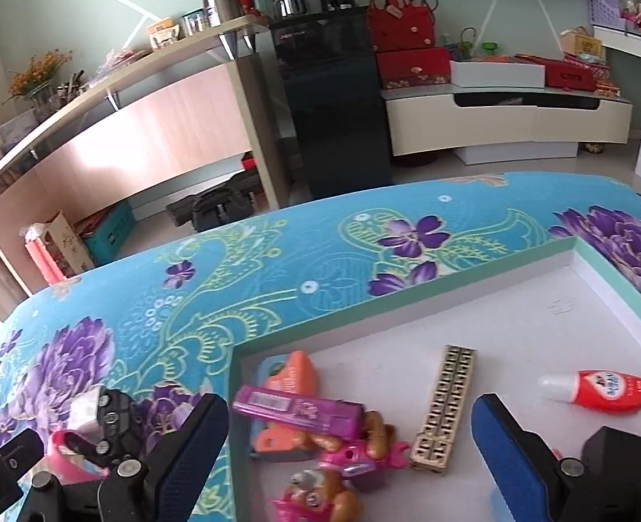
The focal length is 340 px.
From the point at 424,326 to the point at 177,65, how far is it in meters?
1.58

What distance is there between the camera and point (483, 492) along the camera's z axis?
0.13 meters

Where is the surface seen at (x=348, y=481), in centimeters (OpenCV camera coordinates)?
(1.2, 10.5, 13.8)

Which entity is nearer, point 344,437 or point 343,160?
point 344,437

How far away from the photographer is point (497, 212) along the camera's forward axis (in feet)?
1.02

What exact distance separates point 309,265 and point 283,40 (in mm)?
981

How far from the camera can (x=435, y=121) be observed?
1.16 meters

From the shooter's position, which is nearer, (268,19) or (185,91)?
(268,19)

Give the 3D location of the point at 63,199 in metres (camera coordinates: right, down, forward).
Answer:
(-1.299, -0.358, 1.344)

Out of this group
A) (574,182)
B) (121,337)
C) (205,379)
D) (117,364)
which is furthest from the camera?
(574,182)

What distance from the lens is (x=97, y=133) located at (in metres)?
1.20

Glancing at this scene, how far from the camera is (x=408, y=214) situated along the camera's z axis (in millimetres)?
337

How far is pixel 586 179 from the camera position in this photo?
1.102ft

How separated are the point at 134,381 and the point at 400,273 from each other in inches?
9.99

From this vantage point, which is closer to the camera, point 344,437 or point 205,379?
point 344,437

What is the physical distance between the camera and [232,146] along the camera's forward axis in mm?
1342

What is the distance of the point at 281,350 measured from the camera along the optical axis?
9.12 inches

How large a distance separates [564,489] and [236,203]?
113.3cm

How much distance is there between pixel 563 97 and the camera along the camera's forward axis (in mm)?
1078

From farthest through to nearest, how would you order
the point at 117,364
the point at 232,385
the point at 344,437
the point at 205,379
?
the point at 117,364 → the point at 205,379 → the point at 232,385 → the point at 344,437

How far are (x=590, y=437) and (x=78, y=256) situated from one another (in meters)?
1.67

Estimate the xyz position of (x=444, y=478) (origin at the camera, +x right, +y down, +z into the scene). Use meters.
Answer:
(0.066, 0.115, 0.146)

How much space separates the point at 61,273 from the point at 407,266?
4.818 feet
